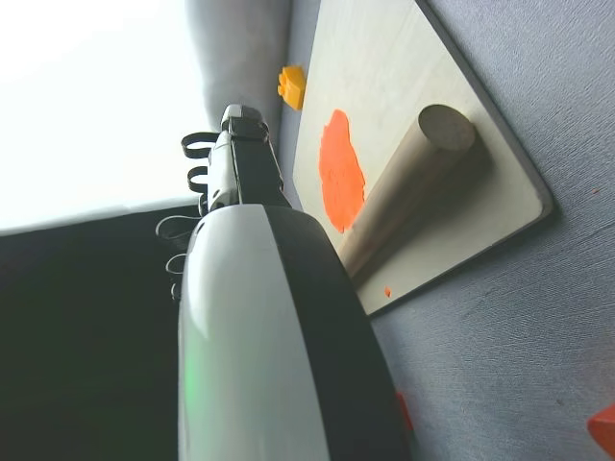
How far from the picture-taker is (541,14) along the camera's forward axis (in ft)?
0.327

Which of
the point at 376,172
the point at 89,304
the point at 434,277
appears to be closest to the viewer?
the point at 434,277

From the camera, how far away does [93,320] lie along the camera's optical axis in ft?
1.779

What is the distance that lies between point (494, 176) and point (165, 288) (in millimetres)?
569

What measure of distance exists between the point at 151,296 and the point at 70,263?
0.154 m

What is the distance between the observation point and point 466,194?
0.144m

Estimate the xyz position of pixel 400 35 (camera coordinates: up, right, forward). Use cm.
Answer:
(12.0, 4.4, 16.0)

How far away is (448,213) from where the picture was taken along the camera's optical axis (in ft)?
0.519

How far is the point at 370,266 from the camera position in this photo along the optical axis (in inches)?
10.14

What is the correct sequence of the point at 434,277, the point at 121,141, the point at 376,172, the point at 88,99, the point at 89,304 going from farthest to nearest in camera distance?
the point at 89,304 → the point at 121,141 → the point at 88,99 → the point at 376,172 → the point at 434,277

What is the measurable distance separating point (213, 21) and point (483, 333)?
376 mm

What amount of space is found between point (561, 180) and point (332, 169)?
20.5cm

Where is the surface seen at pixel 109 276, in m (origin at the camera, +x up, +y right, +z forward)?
(-0.038, -0.385, 0.545)

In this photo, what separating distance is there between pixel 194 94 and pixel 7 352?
580mm

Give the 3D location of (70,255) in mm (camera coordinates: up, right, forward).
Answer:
(-1, -452, 535)

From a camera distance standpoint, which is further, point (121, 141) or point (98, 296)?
point (98, 296)

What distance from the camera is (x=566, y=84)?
0.322 feet

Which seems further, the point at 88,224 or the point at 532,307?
the point at 88,224

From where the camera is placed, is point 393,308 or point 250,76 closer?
point 393,308

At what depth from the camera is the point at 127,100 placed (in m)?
0.363

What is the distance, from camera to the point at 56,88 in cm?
33.0

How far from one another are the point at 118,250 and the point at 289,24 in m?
0.473

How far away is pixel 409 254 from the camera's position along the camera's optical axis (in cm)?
19.9
